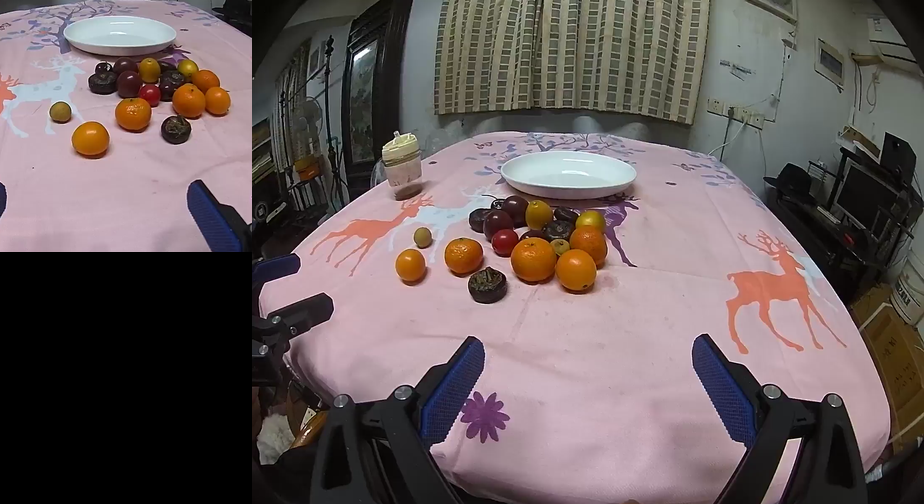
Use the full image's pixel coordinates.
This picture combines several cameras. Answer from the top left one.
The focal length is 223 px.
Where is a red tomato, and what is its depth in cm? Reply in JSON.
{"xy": [150, 94], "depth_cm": 29.1}
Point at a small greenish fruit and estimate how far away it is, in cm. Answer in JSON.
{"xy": [61, 111], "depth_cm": 27.4}
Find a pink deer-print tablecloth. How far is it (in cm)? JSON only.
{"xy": [63, 227], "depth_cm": 16.8}
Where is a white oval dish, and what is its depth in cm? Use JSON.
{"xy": [119, 34], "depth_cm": 52.6}
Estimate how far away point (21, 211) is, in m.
0.182
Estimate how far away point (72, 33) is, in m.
0.498
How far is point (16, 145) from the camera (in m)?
0.251
